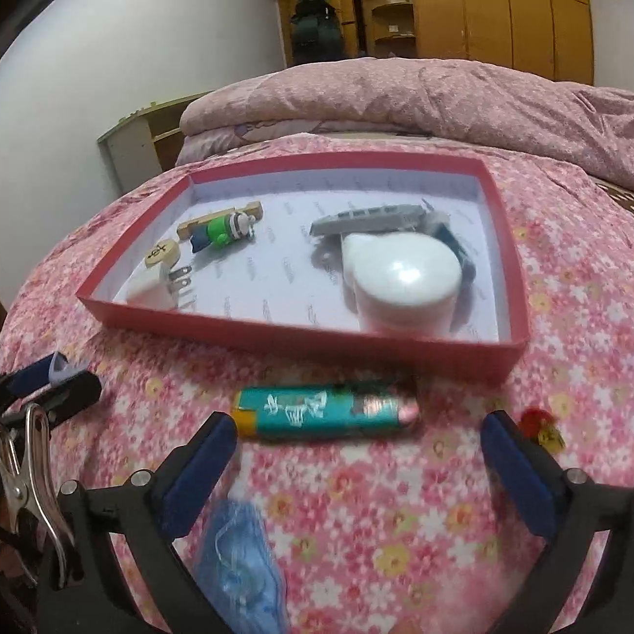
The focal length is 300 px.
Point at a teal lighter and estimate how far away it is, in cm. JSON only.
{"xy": [326, 410], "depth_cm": 11.3}
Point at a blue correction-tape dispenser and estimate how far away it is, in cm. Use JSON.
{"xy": [238, 560], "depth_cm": 8.0}
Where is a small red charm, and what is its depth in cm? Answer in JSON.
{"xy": [540, 425], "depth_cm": 9.5}
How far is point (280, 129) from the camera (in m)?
0.59
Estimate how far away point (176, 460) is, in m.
0.07
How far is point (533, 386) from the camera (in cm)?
11.8
